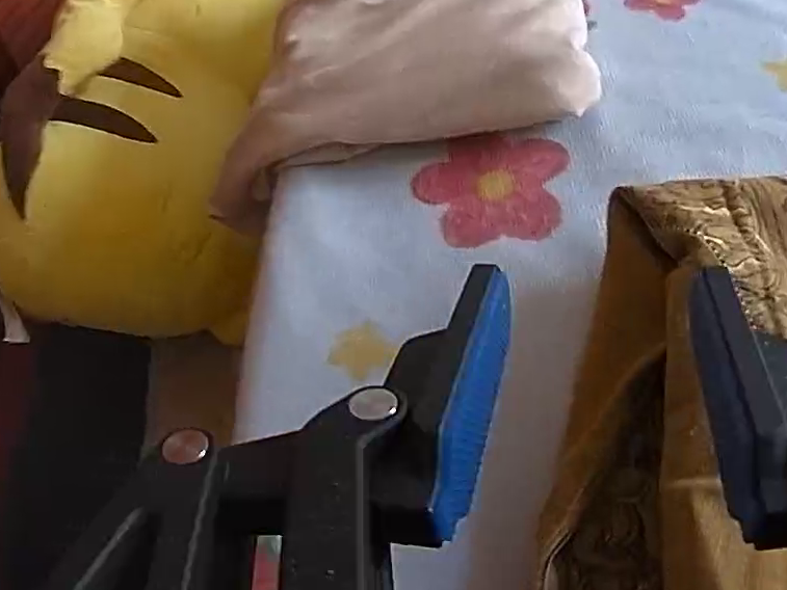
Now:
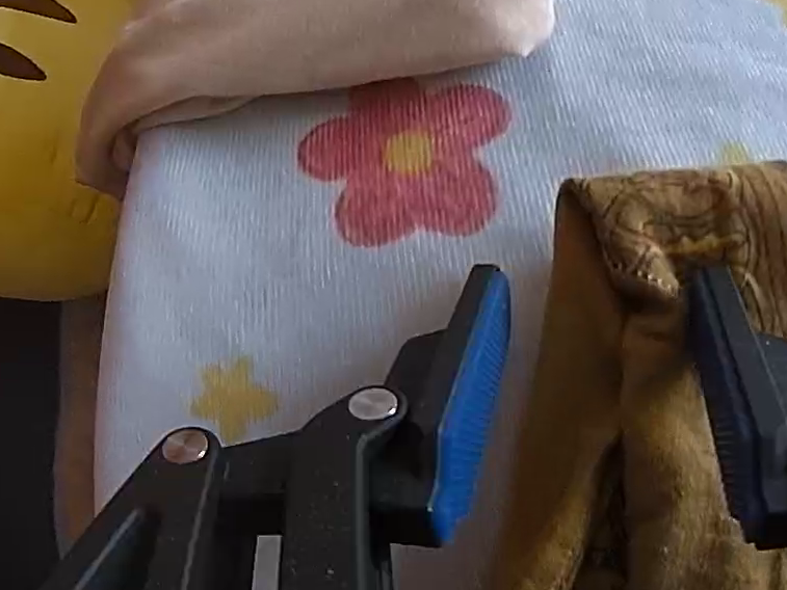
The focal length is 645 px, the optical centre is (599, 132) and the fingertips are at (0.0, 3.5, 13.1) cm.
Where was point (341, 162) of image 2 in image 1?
[444, 192]
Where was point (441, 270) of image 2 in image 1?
[518, 264]
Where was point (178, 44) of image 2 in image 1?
[316, 104]
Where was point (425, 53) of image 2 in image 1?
[509, 112]
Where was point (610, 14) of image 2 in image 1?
[644, 85]
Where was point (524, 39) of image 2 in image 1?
[579, 103]
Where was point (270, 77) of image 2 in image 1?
[393, 129]
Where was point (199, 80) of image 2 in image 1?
[336, 130]
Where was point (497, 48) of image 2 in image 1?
[560, 109]
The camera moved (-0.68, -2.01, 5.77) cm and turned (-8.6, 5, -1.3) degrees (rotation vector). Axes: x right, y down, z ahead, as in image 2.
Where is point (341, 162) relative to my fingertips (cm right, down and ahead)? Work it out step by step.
Match in image 1: (444, 192)
Lens distortion: small
Without the rotation = (444, 192) rotated by (8.6, -5, 1.3) degrees = (383, 91)
Shift in y = 91 - 162 = -71 px
Pixels from centre = 91 - 132 = -41 px
Depth = (focal length * move down - pixels from centre * move ahead) / shift = (645 * (-2.01) - (-41) * 5.77) / (-71) = (-1296.45 - (-236.57)) / (-71) = -1059.88 / (-71) = 14.9 cm
Right of the camera ≈ -6.3 cm
Down from the camera ≈ 0.7 cm
From the fingertips = (right, down, depth) - fingertips = (-6.3, 0.7, 14.9) - (0.0, 3.5, 13.1) = (-6.3, -2.8, 1.8) cm
Between the fingers? no
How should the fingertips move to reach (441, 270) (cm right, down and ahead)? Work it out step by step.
Match in image 1: (518, 264)
Lens distortion: small
Without the rotation = (518, 264) rotated by (8.6, -5, 1.3) degrees = (460, 164)
Shift in y = 164 - 270 = -106 px
Pixels from centre = 164 - 132 = 32 px
Depth = (focal length * move down - pixels from centre * move ahead) / shift = (645 * (-2.01) - 32 * 5.77) / (-106) = (-1296.45 - 184.64) / (-106) = -1481.09 / (-106) = 14.0 cm
Right of the camera ≈ -3.6 cm
Down from the camera ≈ 3.1 cm
From the fingertips = (right, down, depth) - fingertips = (-3.6, 3.1, 14.0) - (0.0, 3.5, 13.1) = (-3.6, -0.4, 0.9) cm
Between the fingers? maybe
